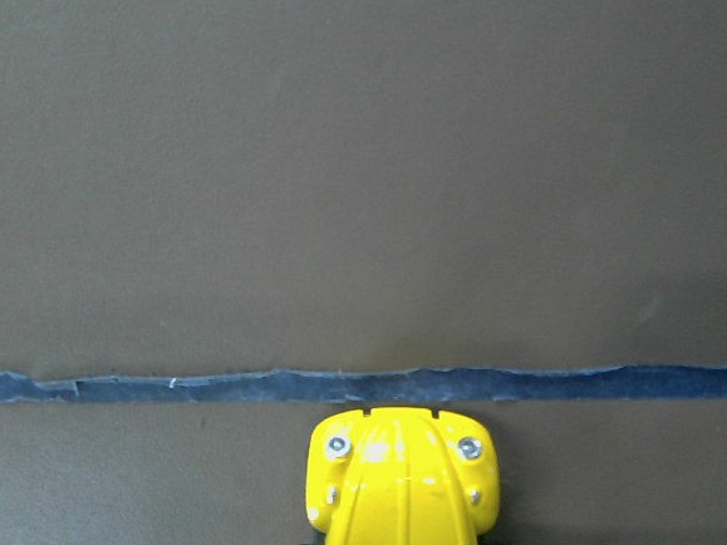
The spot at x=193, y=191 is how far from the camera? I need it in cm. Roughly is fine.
Roughly 14 centimetres.
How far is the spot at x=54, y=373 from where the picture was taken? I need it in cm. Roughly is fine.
Roughly 15 centimetres.
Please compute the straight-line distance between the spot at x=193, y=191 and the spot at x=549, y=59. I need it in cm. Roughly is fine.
Roughly 9 centimetres.
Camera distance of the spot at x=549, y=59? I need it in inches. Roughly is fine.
Roughly 5 inches.
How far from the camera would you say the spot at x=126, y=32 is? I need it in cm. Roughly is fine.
Roughly 13 centimetres.
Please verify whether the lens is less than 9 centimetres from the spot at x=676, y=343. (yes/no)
No.
